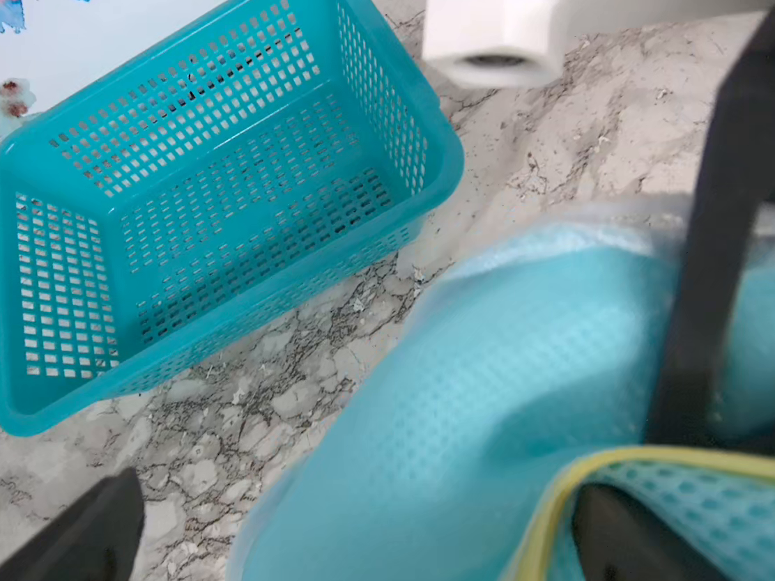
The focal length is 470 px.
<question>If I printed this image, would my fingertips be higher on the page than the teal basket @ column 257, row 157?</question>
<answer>No.</answer>
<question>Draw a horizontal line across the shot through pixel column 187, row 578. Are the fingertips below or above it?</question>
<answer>Above.</answer>
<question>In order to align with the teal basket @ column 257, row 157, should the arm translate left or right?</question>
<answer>Left.</answer>
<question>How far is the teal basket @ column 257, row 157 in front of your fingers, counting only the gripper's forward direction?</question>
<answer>Roughly 39.3cm.</answer>
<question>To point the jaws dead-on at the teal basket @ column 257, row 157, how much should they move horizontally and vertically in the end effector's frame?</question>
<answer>9.7cm to the left, 5.8cm down.</answer>
